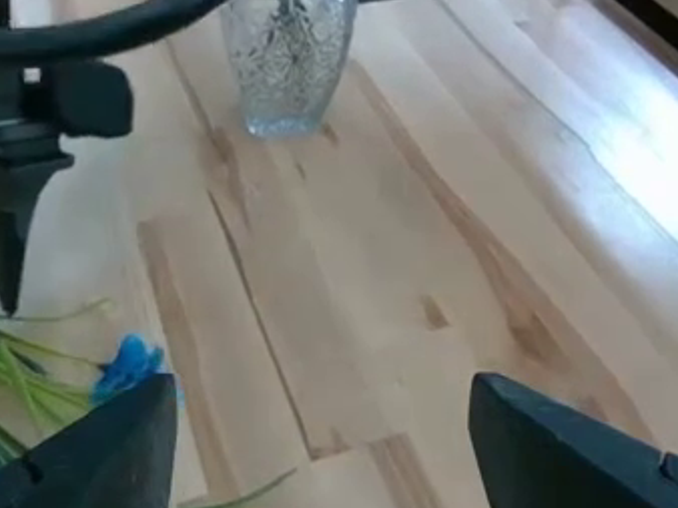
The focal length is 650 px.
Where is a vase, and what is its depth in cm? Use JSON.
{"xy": [287, 17], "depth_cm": 33.0}
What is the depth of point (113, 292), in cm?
32.1
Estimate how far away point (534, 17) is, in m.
0.49
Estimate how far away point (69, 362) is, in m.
0.29
